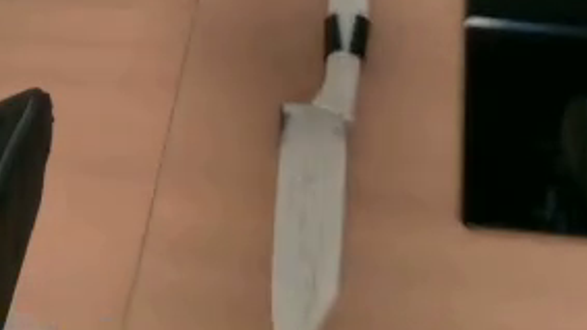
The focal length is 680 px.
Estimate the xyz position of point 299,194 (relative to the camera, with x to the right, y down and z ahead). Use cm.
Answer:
(0.3, 1.8, 43.3)

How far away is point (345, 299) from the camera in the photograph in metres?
0.422

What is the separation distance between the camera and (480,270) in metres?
0.425

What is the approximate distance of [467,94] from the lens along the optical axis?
18.30 inches

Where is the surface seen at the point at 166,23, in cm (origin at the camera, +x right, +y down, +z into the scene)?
(-9.5, -10.6, 50.0)

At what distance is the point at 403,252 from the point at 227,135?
0.140m

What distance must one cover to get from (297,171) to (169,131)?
0.318 ft

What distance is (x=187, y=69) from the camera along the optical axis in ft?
1.589

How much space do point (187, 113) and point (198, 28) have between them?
0.233ft

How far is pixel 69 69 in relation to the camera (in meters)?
0.488

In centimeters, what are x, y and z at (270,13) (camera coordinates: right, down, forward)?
(-1.8, -11.3, 50.0)

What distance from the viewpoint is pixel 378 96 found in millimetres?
469

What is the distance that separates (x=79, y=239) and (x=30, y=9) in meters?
0.194

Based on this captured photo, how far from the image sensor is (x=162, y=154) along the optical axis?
0.461 metres

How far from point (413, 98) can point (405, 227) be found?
9.1 centimetres

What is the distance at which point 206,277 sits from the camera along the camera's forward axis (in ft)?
1.408

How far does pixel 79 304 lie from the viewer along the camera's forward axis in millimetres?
429

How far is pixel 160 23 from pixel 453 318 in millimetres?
290
